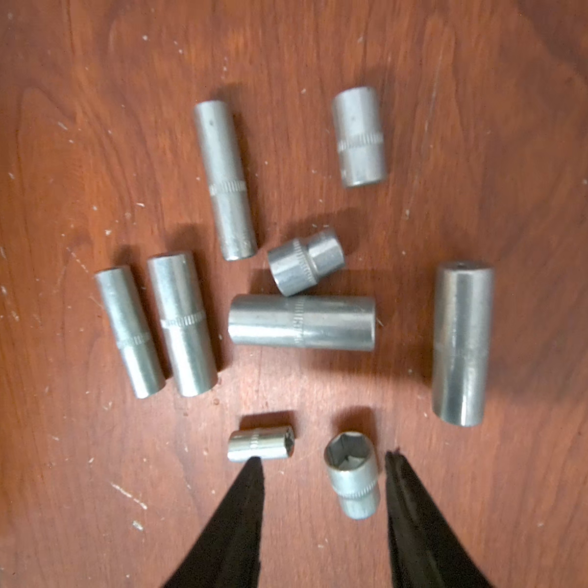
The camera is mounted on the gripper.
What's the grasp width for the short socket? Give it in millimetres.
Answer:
17 millimetres.
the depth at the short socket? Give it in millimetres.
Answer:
110 millimetres.
